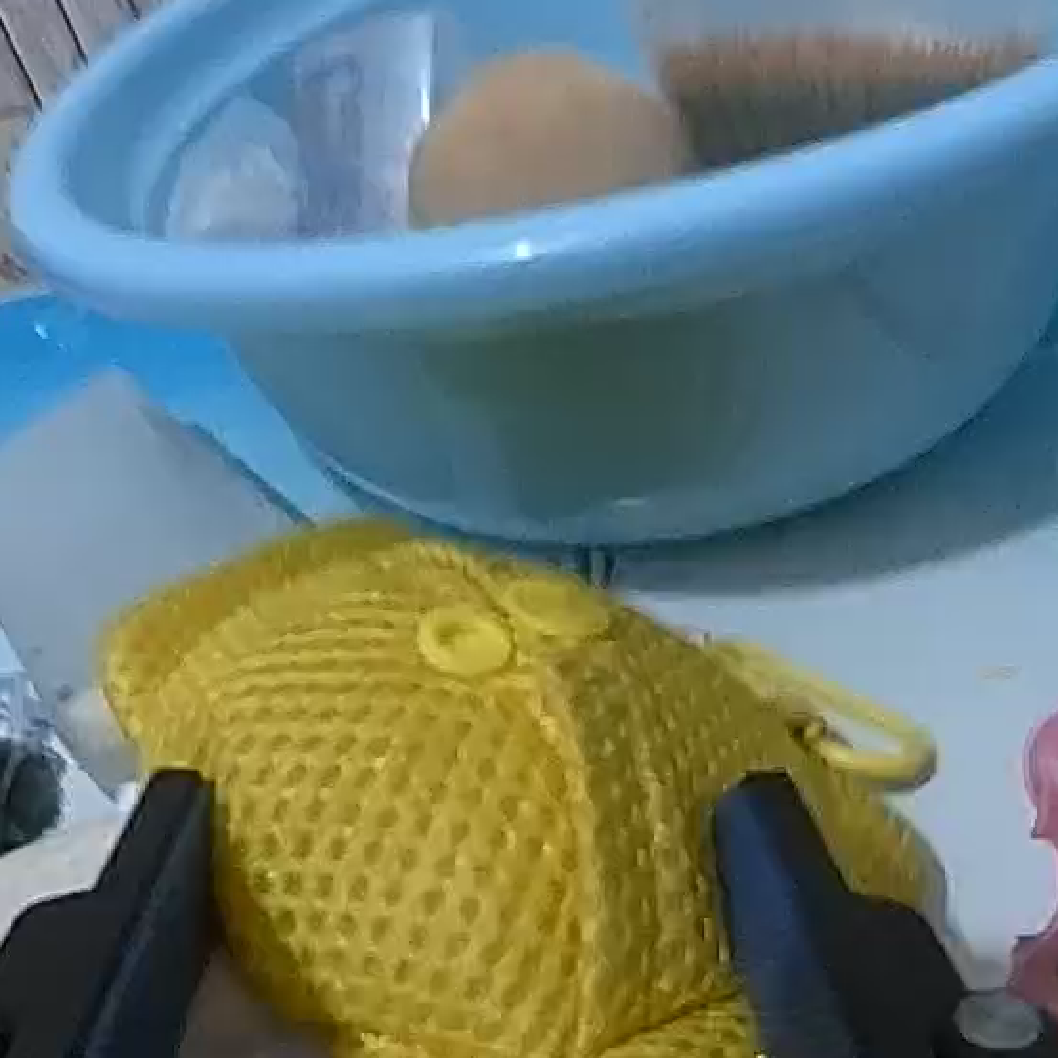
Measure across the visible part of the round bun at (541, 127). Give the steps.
Real size ≈ 3.7 cm
Opposite edges: (413, 155), (665, 101)
Size in pixels = √((665 − 413)² + (155 − 101)²) = 258 px
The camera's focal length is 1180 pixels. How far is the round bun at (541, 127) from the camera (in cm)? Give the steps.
Depth = focal length × real size ÷ size in pixels = 1180 × 3.7 ÷ 258 = 16.9 cm
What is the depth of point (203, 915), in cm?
10.6
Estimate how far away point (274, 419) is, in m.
0.304
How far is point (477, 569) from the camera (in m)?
0.139
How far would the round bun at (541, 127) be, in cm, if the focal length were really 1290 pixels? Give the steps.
Depth = focal length × real size ÷ size in pixels = 1290 × 3.7 ÷ 258 = 18.5 cm
